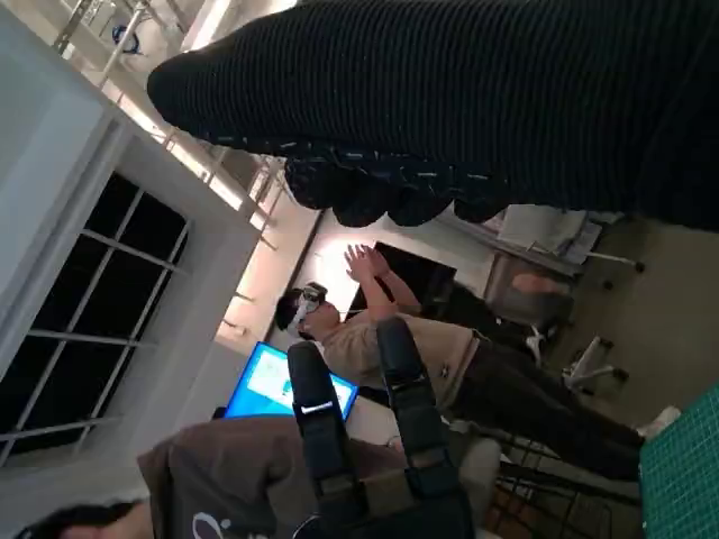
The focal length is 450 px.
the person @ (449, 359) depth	47.0 inches
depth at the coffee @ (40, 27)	no coffee in view
